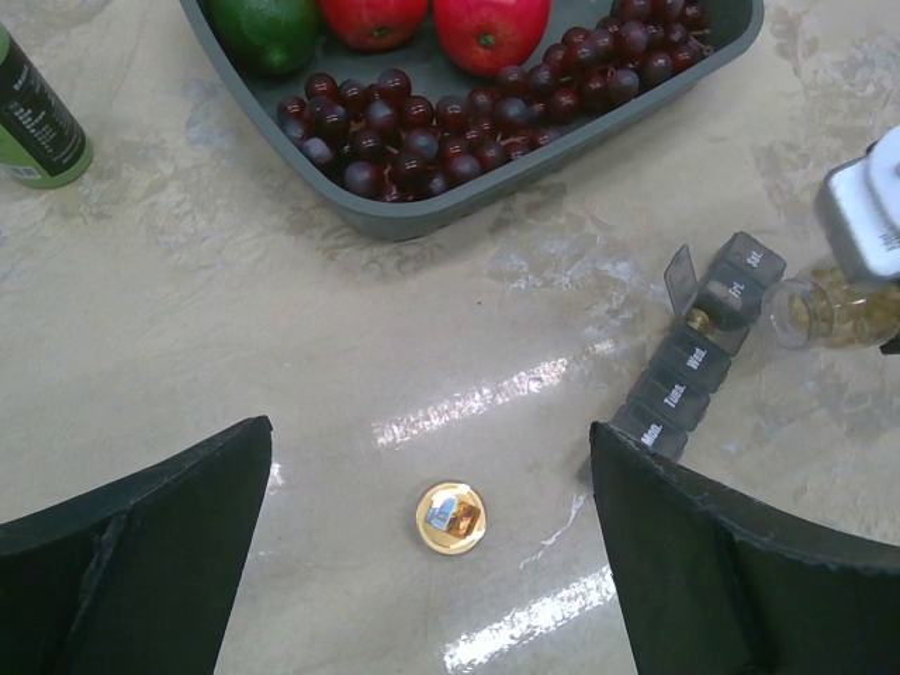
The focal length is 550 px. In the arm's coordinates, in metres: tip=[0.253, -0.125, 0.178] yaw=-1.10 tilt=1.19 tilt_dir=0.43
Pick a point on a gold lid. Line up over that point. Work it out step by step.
Gold lid: pixel (452, 519)
Going straight down, the gripper lands at: (411, 488)
Gap right in the image: about 0.020 m
Gap up in the image: about -0.017 m
Image right, in the arm's axes = (cos(yaw), sin(yaw)) = (cos(-1.10), sin(-1.10)) = (0.454, -0.891)
Image up, in the arm's axes = (-sin(yaw), cos(yaw)) = (0.891, 0.454)
Move = gap right * image right + gap up * image up = 0.020 * (0.454, -0.891) + (-0.017) * (0.891, 0.454) = (-0.006, -0.026) m
Goal = tip + move = (0.253, -0.125) + (-0.006, -0.026) = (0.247, -0.151) m
Distance to move = sqrt((-0.006)^2 + (-0.026)^2) = 0.027 m
Lined up before the move (within 0.02 m)? 0.027 >= 0.02, so no
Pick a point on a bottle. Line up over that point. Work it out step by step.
Bottle: pixel (813, 310)
Going straight down, the gripper lands at: (411, 488)
Gap right in the image: about 0.189 m
Gap up in the image: about 0.076 m
Image right, in the arm's axes = (cos(yaw), sin(yaw)) = (cos(-1.10), sin(-1.10)) = (0.454, -0.891)
Image up, in the arm's axes = (-sin(yaw), cos(yaw)) = (0.891, 0.454)
Move = gap right * image right + gap up * image up = 0.189 * (0.454, -0.891) + 0.076 * (0.891, 0.454) = (0.154, -0.134) m
Goal = tip + move = (0.253, -0.125) + (0.154, -0.134) = (0.407, -0.259) m
Distance to move = sqrt(0.154^2 + (-0.134)^2) = 0.204 m
Lined up before the move (within 0.02 m)? 0.204 >= 0.02, so no
